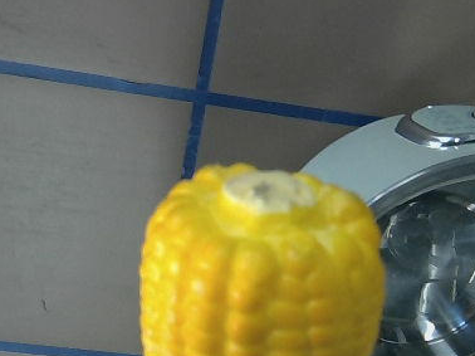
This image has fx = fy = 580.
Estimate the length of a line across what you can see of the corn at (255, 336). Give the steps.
True size ≈ 4.7 cm
Opposite edges: (142, 336), (375, 336)
Size in pixels = 375 − 142 = 233 px
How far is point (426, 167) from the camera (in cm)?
33.0
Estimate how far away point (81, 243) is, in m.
0.48
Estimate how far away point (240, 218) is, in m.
0.11
